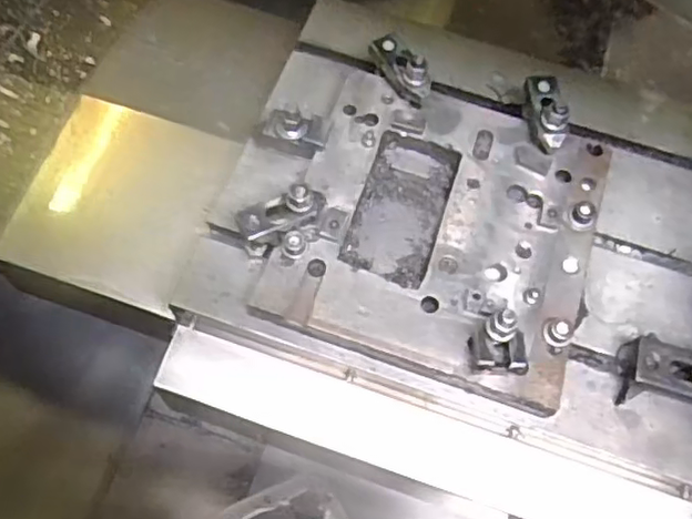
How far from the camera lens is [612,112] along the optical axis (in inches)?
35.47

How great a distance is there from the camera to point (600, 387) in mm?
751

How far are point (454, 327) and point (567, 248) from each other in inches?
6.53

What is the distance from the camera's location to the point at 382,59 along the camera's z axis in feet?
2.80

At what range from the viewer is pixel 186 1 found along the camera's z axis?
1.03 meters

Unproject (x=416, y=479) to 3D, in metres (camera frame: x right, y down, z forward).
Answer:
(0.094, 0.293, 0.919)

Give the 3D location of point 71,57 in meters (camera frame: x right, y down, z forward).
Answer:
(-0.390, -0.288, 0.982)

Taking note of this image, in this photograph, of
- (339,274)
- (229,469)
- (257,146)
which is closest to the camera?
(339,274)

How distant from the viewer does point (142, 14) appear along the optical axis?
40.10 inches

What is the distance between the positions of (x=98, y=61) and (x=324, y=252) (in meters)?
0.47

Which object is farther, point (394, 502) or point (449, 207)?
point (394, 502)

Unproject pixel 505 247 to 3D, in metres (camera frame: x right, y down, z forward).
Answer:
(0.181, -0.013, 0.784)

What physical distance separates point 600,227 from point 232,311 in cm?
45.4

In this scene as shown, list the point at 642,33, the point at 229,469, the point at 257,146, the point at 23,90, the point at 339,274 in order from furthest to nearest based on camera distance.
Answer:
1. the point at 642,33
2. the point at 229,469
3. the point at 23,90
4. the point at 257,146
5. the point at 339,274

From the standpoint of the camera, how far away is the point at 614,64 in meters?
1.32

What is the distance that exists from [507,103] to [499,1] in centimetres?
68.4

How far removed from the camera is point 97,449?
1197mm

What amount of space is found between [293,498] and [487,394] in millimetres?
227

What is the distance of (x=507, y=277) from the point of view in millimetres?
772

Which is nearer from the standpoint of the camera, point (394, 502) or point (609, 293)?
point (609, 293)

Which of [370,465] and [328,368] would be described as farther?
[370,465]

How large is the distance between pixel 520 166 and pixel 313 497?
44.9 centimetres

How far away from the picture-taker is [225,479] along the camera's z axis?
3.691 ft
